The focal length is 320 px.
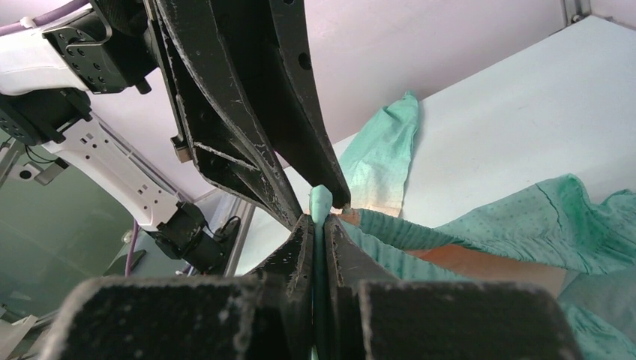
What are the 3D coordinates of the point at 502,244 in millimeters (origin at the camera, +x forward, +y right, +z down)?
(311, 176, 62)

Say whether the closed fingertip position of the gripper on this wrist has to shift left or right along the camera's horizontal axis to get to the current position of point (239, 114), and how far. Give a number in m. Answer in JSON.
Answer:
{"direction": "left", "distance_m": 0.037}

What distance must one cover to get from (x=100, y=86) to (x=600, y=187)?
1.603 ft

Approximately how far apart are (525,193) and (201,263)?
1.720 ft

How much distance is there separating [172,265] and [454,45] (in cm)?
76.9

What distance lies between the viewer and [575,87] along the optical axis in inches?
17.47

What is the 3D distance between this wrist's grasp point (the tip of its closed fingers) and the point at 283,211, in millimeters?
20

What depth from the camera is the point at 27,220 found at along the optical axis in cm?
141.2

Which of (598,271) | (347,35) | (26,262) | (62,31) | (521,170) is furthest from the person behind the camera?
(26,262)

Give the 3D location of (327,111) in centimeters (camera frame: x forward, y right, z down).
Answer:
(75.9, 1.5, -16.2)

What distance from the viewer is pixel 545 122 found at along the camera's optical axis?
429mm

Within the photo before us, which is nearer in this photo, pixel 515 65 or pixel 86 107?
pixel 86 107

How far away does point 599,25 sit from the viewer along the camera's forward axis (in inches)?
20.07

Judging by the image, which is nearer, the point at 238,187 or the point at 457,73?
the point at 238,187

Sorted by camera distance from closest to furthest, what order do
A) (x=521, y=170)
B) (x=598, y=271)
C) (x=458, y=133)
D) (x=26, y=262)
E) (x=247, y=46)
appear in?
1. (x=247, y=46)
2. (x=598, y=271)
3. (x=521, y=170)
4. (x=458, y=133)
5. (x=26, y=262)

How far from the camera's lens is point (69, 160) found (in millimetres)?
445

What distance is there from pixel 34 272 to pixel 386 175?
1876 millimetres

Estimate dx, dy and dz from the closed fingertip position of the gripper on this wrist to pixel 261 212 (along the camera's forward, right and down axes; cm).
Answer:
(53.5, -12.5, 5.0)

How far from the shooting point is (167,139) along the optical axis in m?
0.833

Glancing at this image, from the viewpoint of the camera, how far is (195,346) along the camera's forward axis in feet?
0.101

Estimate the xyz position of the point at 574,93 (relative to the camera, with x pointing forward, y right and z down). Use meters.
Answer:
(0.439, 0.348, -0.120)

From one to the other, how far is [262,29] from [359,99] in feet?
1.918

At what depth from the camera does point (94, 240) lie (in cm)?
150.9

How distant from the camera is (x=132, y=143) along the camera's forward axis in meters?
0.844

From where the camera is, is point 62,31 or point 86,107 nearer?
point 62,31

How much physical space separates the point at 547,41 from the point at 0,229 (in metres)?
2.059

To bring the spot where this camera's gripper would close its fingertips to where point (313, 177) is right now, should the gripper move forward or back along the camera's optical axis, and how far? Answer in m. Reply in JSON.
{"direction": "forward", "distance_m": 0.031}
